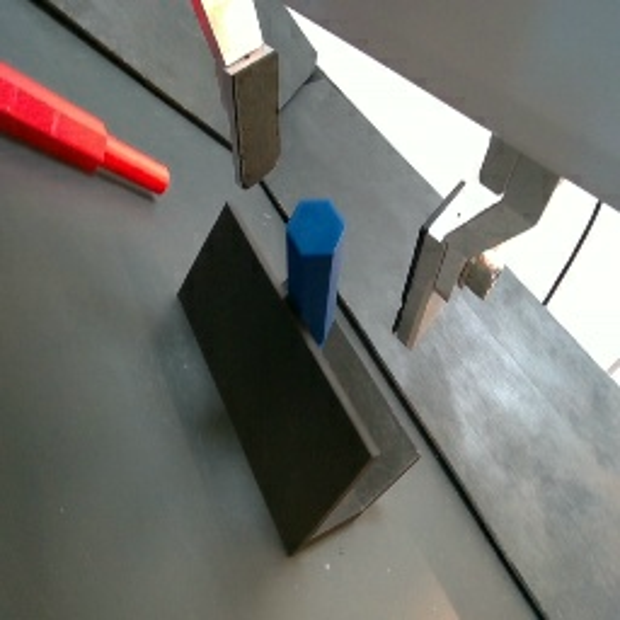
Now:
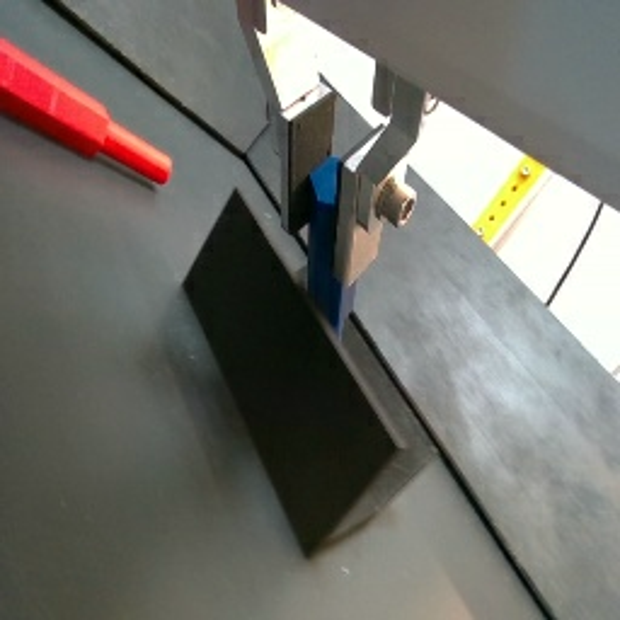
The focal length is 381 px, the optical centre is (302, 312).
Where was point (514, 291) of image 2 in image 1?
[511, 290]
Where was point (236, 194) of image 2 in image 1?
[227, 206]
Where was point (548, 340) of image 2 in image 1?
[543, 338]
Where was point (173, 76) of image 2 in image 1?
[173, 80]
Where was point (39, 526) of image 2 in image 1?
[38, 530]
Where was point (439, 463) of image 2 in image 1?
[429, 461]
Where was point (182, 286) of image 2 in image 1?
[177, 296]
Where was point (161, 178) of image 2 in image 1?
[158, 188]
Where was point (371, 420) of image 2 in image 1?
[348, 428]
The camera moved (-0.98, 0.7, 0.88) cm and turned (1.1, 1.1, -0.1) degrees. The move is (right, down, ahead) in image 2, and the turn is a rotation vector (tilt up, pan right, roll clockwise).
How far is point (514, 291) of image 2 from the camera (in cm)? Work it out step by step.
Same point in image 1: (511, 290)
Lens distortion: small
With the camera's turn undone = (511, 290) rotated by (-1.1, -1.1, 0.1) degrees = (501, 298)
Disparity in x = 501 - 514 = -13 px
Pixels from centre = 501 - 302 = 199 px
Depth = (focal length · move right - pixels from centre · move ahead) / disparity = (381 · (-0.98) - 199 · 0.88) / (-13) = (-373.38 - 175.12) / (-13) = -548.5 / (-13) = 42.2 cm
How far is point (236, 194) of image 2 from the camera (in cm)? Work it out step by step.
Same point in image 1: (227, 206)
Lens distortion: small, but non-square pixels can throw off triangulation
Depth ≈ 18.4 cm
